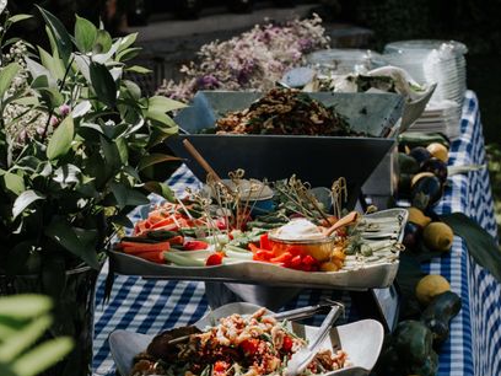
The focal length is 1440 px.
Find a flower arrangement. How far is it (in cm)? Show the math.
Position in the image: (249, 58)
Endpoints: (159, 91), (323, 31)
Size in the image = sqrt((323 - 159)**2 + (91 - 31)**2) = 175 px
Physical size ~ 53.3 cm
Depth = focal length * physical size / size in the image = 1440 * 53.3 / 175 = 438.6 cm
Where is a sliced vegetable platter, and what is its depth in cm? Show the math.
Position in the image: (270, 270)
Endpoints: (111, 268), (396, 256)
Size in the image = sqrt((396 - 111)**2 + (268 - 256)**2) = 285 px
Physical size ~ 46.9 cm
Depth = focal length * physical size / size in the image = 1440 * 46.9 / 285 = 237.0 cm
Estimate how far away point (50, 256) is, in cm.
200.0
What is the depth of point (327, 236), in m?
2.394
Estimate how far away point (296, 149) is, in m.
2.766
